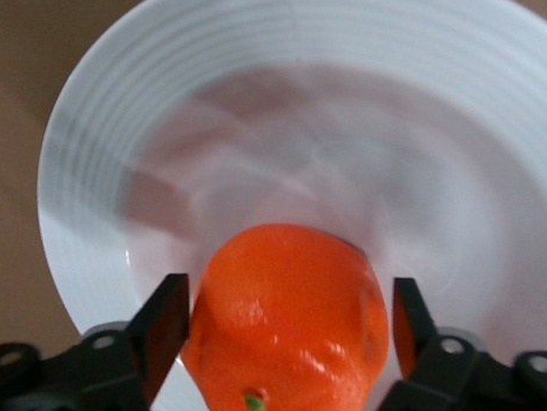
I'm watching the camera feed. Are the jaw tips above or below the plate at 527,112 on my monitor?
below
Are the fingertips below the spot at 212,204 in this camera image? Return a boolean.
true
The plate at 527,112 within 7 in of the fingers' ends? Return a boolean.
true
